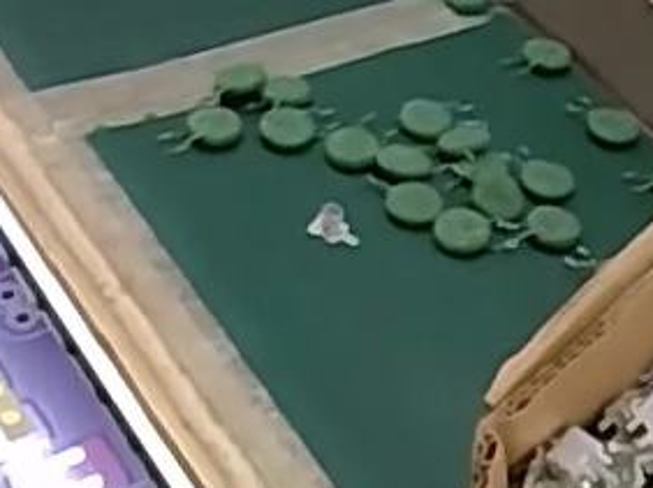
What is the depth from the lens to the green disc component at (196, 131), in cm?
39.8
